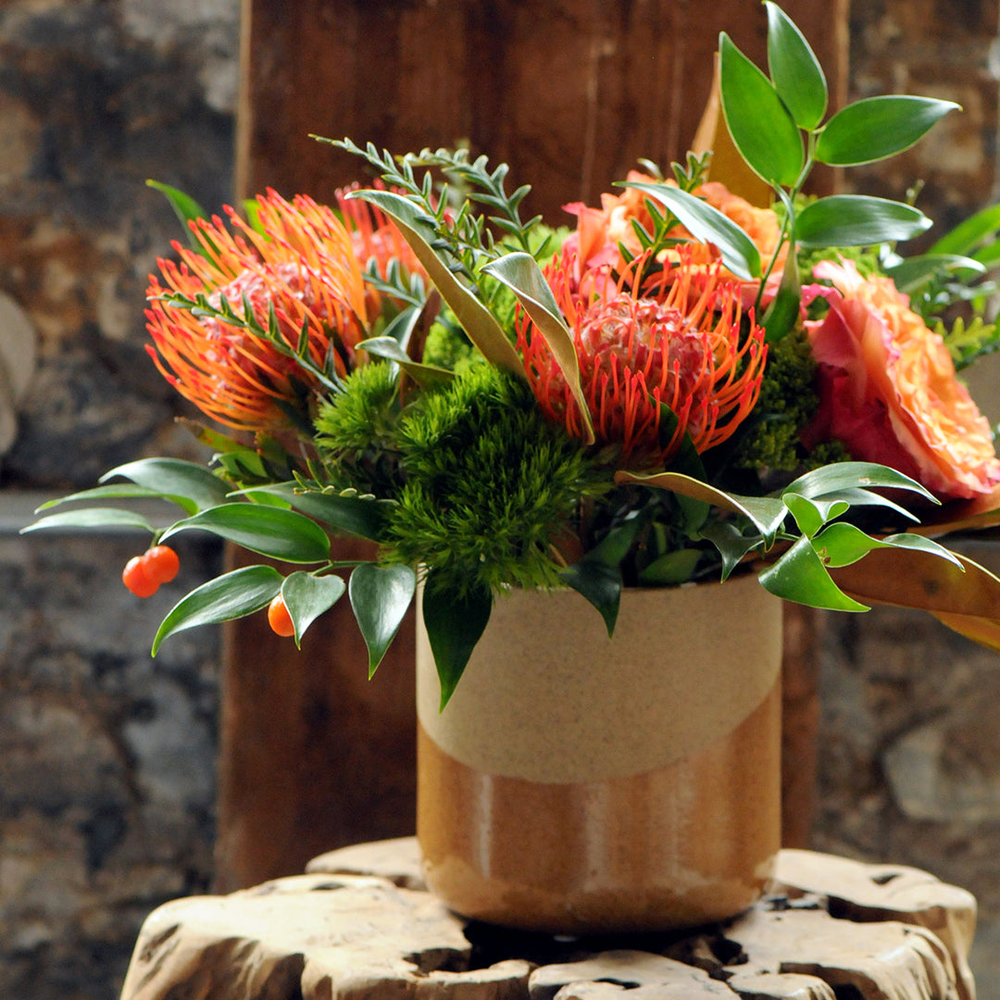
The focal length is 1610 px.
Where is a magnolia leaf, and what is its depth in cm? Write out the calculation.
Position in the image: (545, 321)
Opposite edges: (511, 253), (593, 441)
Size in the image = √((593 - 511)² + (441 - 253)²) = 205 px
True size ≈ 7.1 cm
Depth = focal length × true size / size in the image = 1610 × 7.1 / 205 = 55.8 cm
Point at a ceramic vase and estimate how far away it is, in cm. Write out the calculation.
Position in the image: (606, 762)
Opposite edges: (423, 864), (780, 660)
Size in the image = √((780 - 423)² + (864 - 660)²) = 411 px
True size ≈ 17.2 cm
Depth = focal length × true size / size in the image = 1610 × 17.2 / 411 = 67.4 cm
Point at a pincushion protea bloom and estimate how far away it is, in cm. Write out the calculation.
Position in the image: (650, 359)
Opposite edges: (520, 349), (762, 369)
Size in the image = √((762 - 520)² + (369 - 349)²) = 243 px
True size ≈ 9.0 cm
Depth = focal length × true size / size in the image = 1610 × 9.0 / 243 = 59.6 cm
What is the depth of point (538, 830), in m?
0.67
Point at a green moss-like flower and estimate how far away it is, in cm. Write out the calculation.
Position in the image: (483, 485)
Opposite edges: (475, 589), (491, 367)
Size in the image = √((491 - 475)² + (589 - 367)²) = 223 px
True size ≈ 8.3 cm
Depth = focal length × true size / size in the image = 1610 × 8.3 / 223 = 59.9 cm
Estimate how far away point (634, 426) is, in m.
0.60
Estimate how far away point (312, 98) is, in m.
0.90
